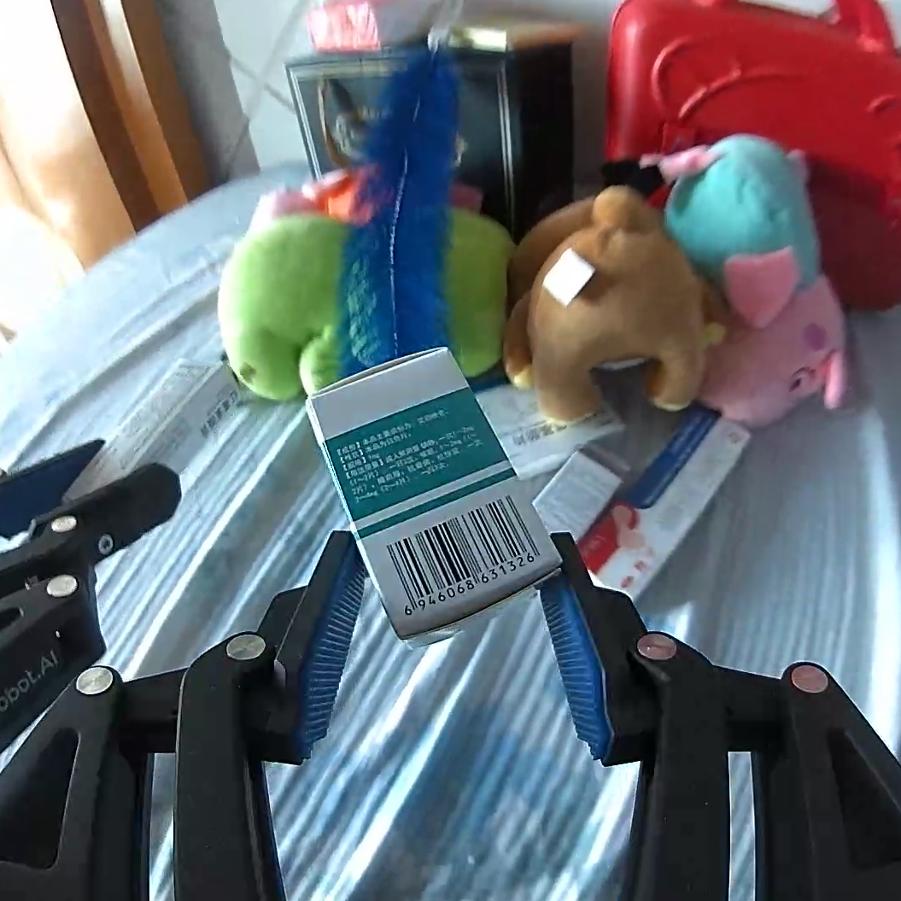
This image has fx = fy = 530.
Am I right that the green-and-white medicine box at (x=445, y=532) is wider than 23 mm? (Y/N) Y
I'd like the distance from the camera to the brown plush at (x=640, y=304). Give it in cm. 23.4 cm
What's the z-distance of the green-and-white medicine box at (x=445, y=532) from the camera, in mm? 99 mm
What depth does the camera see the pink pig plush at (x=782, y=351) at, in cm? 26.6 cm
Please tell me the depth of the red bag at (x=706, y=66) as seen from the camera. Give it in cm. 27.4 cm
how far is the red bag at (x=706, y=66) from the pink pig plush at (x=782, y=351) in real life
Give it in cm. 20.2 cm
